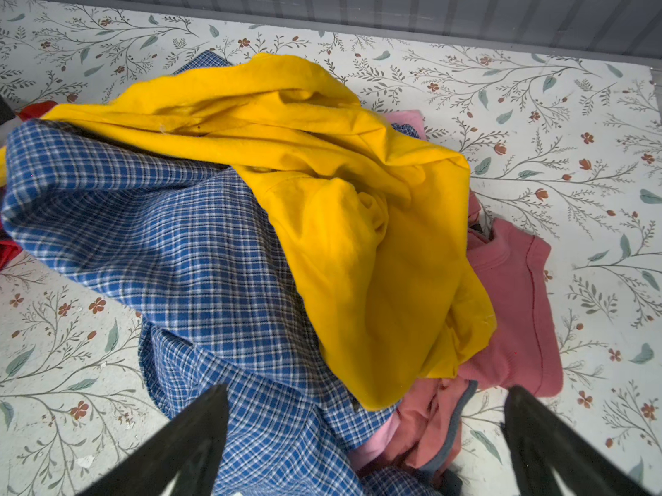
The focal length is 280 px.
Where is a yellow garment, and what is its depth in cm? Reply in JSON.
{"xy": [407, 304], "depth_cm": 18.1}
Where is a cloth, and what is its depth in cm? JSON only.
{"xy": [156, 230], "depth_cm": 15.6}
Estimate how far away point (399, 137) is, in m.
0.230
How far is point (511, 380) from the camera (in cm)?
20.8
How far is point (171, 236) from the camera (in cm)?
15.2
